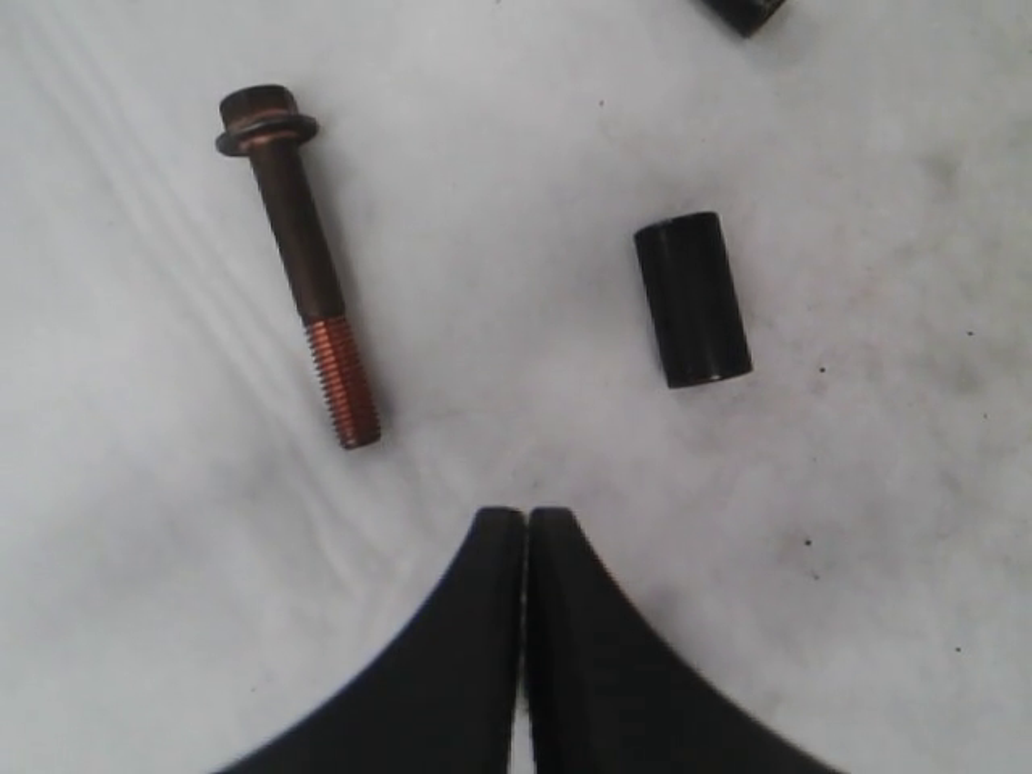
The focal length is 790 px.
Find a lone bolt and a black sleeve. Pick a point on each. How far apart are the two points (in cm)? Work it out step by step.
Lone bolt: pixel (302, 266), depth: about 16.1 cm
Black sleeve: pixel (694, 300), depth: about 16.1 cm
Difference in the image plane: about 8.0 cm
Depth difference = 16.1 - 16.1 = 0.0 cm
Distance = sqrt(difference in the image plane^2 + depth difference^2) = sqrt(8.0^2 + 0.0^2) = 8.0 cm
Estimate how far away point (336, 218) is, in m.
0.172
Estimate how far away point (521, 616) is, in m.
0.104
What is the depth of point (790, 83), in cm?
17.7
